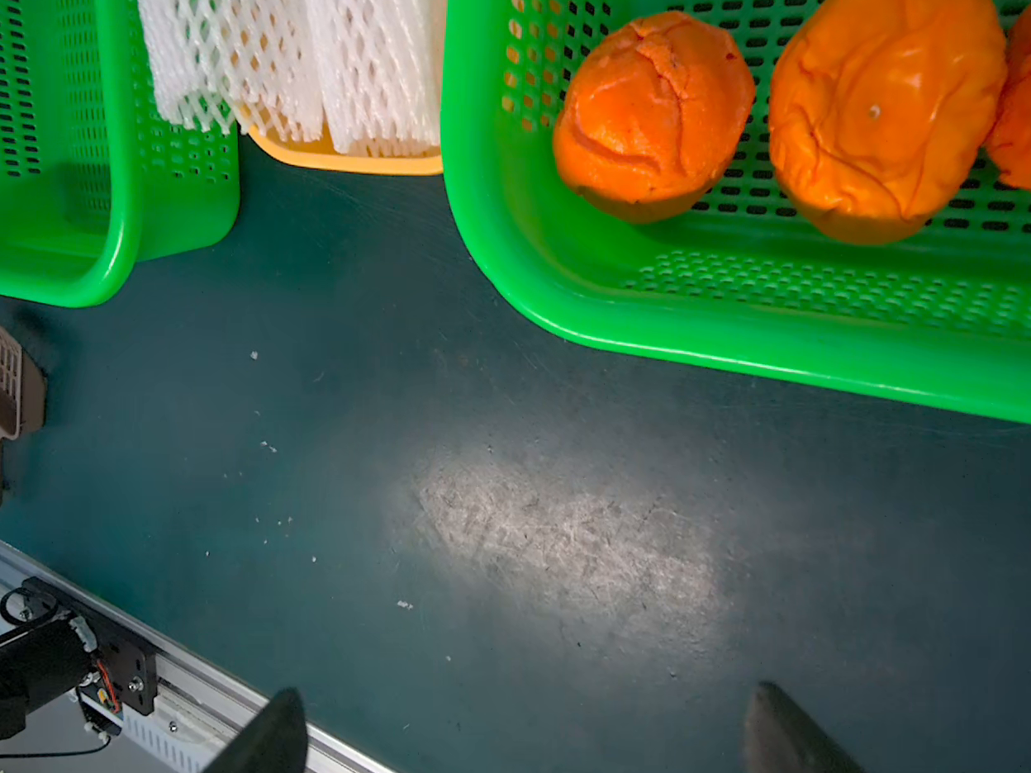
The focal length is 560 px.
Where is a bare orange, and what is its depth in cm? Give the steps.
Pixel: (889, 75)
Edges: (784, 51), (978, 148)
Size in the image = √((978 - 784)² + (148 - 51)²) = 217 px
Actual size ≈ 6.4 cm
Depth = focal length × actual size / size in the image = 560 × 6.4 / 217 = 16.5 cm
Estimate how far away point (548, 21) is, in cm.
20.3
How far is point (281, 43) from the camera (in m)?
0.23
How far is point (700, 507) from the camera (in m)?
0.28
